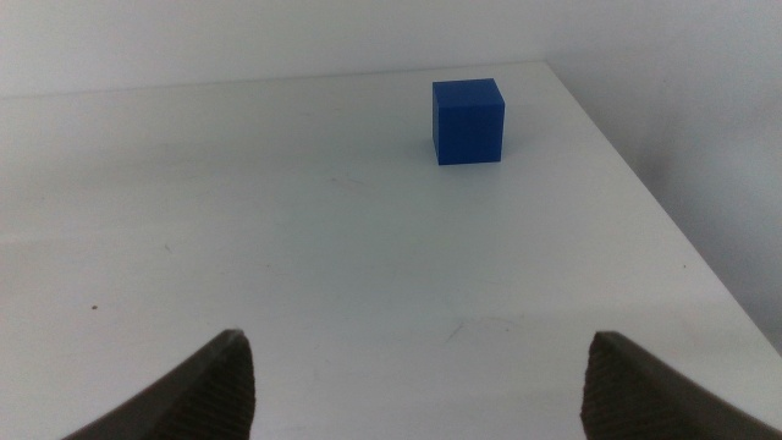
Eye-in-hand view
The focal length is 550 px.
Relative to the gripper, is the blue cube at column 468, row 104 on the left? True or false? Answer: false
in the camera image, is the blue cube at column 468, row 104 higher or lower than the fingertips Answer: higher
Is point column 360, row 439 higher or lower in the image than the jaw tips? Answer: lower
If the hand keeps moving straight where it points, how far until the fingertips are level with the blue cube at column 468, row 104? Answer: around 327 millimetres
